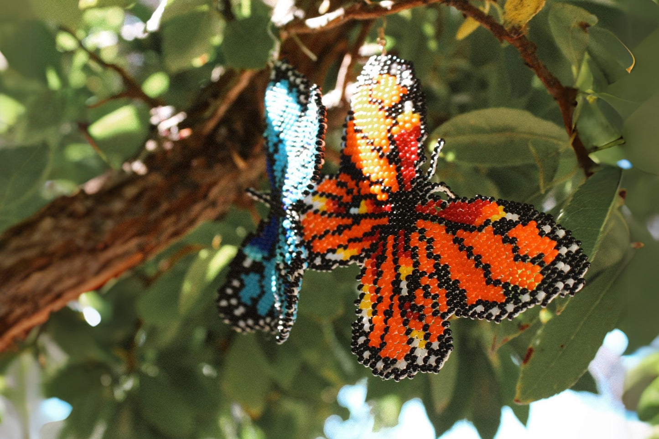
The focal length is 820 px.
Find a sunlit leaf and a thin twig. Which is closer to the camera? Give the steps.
Sunlit leaf: pixel (572, 335), depth ≈ 21.7 cm
Thin twig: pixel (121, 72), depth ≈ 29.9 cm
Depths: 21.7 < 29.9
Closer: sunlit leaf
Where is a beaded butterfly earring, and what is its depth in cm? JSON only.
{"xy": [423, 236], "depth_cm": 19.9}
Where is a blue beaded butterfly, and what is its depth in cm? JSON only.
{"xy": [278, 233], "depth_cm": 22.4}
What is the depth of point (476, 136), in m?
0.222
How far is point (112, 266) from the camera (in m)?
0.309
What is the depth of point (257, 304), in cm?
23.7
